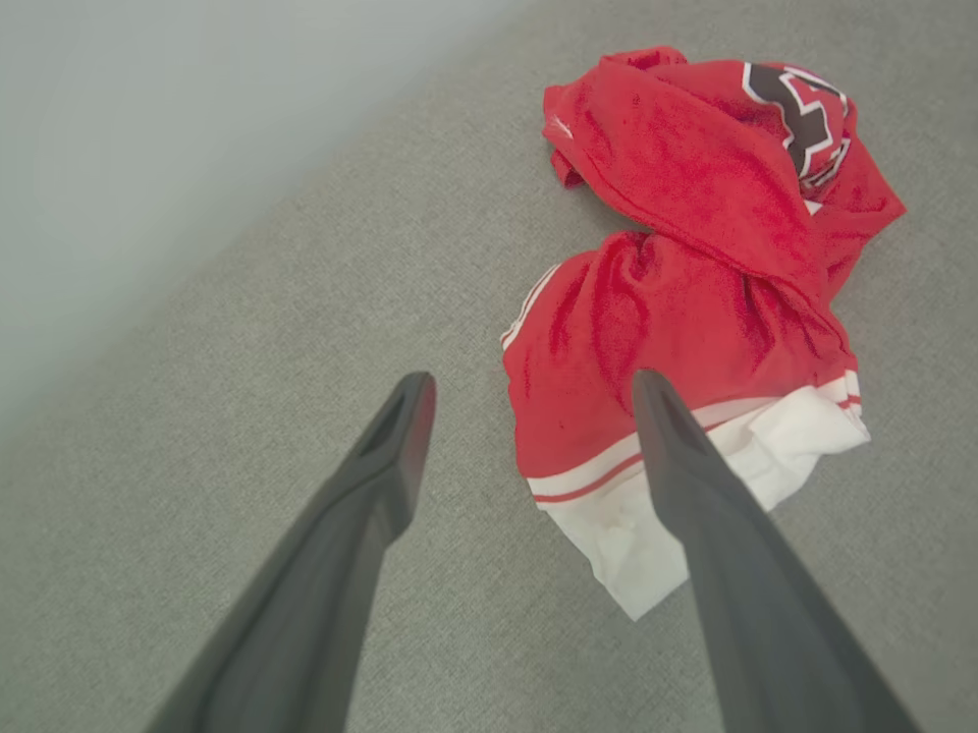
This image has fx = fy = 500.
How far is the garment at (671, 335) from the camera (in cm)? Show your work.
Physical span ≈ 16.3 cm
Edges: (521, 311), (856, 365)
Span in the image = √((856 − 521)² + (365 − 311)²) = 339 px
Distance from the camera = focal length × physical span ÷ span in the image = 500 × 16.3 ÷ 339 = 24.0 cm
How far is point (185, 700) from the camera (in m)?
0.050
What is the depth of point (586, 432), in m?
0.230
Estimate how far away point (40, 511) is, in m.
0.302
